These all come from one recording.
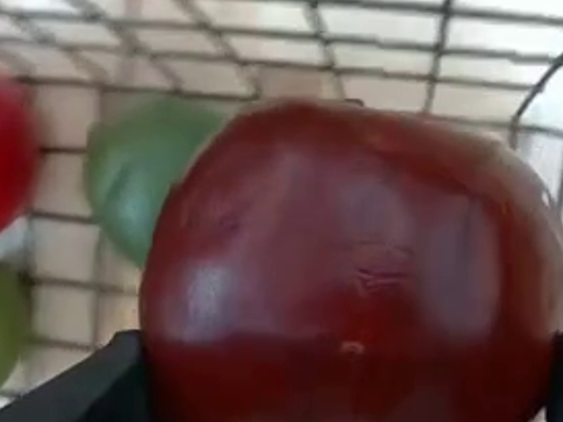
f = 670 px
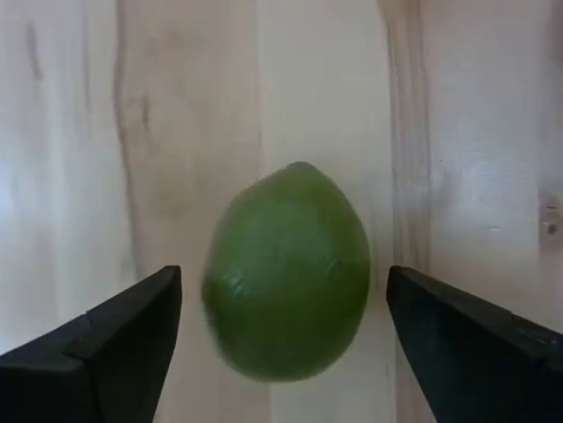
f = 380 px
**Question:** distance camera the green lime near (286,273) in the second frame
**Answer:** 3.7in

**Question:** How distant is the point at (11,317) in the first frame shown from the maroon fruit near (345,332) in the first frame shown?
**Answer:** 7.0in

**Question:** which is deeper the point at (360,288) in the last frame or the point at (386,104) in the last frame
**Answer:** the point at (386,104) in the last frame

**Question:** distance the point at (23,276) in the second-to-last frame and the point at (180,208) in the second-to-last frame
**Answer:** 7.3in

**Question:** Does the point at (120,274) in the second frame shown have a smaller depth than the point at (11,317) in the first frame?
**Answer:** yes

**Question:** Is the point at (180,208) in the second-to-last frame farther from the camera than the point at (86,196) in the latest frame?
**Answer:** no

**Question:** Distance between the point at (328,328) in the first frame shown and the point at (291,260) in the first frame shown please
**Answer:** 0.4in

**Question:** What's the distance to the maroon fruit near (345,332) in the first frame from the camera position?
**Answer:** 3.4in

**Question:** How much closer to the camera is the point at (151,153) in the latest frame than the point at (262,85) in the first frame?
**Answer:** 3.6in

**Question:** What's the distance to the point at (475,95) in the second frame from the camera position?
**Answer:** 4.9in

